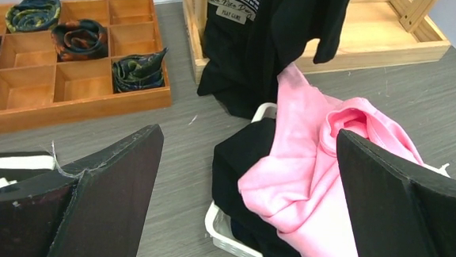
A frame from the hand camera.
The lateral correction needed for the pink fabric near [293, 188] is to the right.
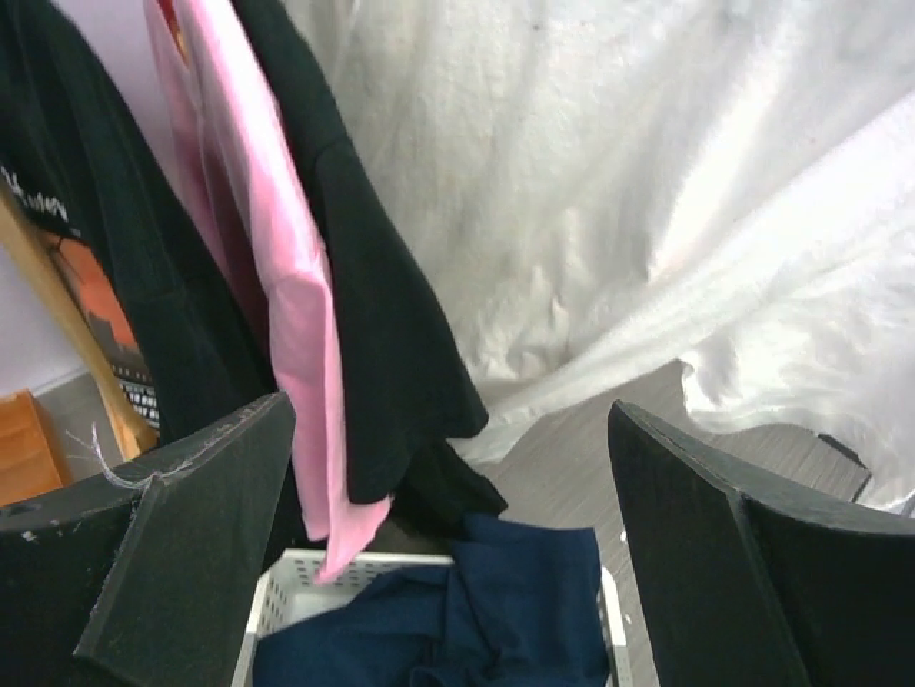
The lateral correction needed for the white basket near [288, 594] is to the left.
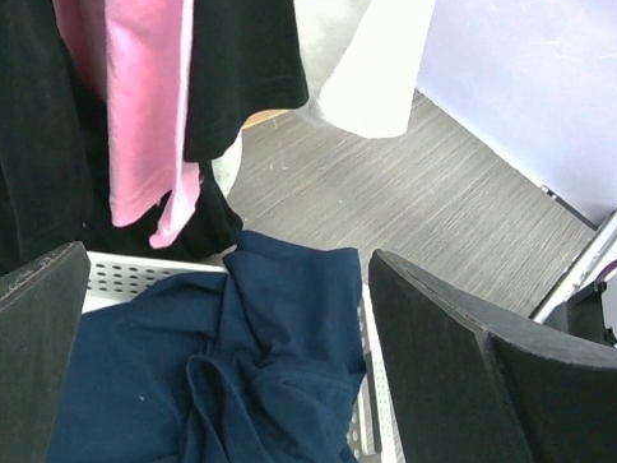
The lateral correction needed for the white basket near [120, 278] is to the left.
